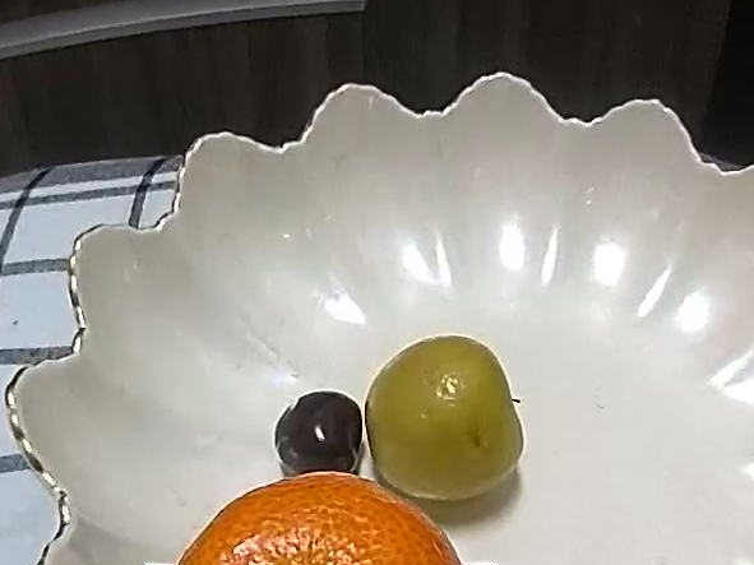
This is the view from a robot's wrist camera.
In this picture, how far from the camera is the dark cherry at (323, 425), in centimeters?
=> approx. 23.5 cm
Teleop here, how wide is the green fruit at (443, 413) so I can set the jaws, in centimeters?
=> approx. 4.2 cm
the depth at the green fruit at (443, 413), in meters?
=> approx. 0.211 m
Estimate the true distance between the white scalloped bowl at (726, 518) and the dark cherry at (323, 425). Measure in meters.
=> approx. 0.136 m
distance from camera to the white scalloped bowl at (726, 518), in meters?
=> approx. 0.229 m
